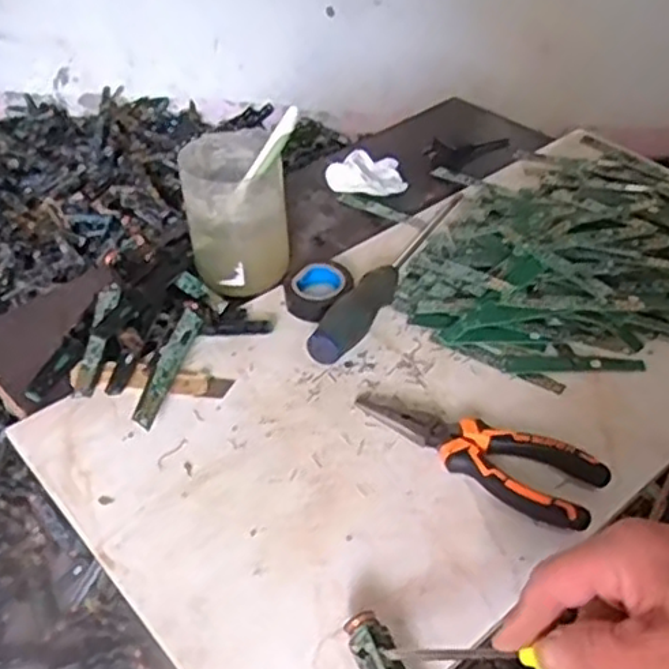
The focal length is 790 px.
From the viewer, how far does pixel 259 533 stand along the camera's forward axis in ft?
1.468

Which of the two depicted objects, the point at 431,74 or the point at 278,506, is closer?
the point at 278,506

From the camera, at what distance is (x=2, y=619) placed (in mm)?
850

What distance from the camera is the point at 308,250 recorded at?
66.3cm

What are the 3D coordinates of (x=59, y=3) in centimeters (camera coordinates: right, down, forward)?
(-46.4, -55.8, 137.1)

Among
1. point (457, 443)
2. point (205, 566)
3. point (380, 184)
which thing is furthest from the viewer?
point (380, 184)

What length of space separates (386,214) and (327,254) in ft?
0.209

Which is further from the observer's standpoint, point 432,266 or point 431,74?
point 431,74

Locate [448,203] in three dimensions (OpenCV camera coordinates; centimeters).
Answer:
(9.9, -11.2, 68.3)

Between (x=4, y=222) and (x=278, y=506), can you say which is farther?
(x=4, y=222)

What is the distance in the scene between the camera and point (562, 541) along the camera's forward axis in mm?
439

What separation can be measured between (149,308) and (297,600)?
0.789 feet

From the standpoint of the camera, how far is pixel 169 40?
139.7cm

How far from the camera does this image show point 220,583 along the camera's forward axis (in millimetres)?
423

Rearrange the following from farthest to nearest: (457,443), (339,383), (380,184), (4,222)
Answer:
1. (4,222)
2. (380,184)
3. (339,383)
4. (457,443)

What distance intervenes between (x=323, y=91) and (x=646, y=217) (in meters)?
0.927

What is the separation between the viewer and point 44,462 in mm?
485

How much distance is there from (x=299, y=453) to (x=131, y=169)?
3.295ft

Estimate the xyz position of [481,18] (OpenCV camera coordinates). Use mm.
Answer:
(238, -510, 1288)

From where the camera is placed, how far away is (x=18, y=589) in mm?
859

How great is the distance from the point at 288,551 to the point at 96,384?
0.584ft

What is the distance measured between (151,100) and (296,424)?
110.1 centimetres

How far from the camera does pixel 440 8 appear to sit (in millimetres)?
1290
